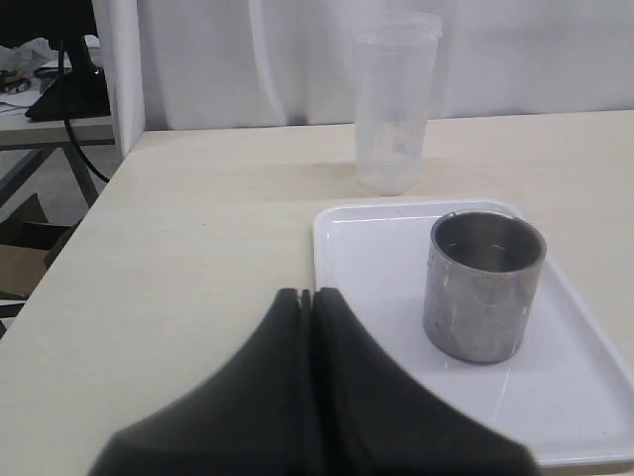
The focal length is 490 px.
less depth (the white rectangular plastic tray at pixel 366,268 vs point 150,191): white rectangular plastic tray at pixel 366,268
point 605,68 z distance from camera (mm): 647
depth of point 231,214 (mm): 499
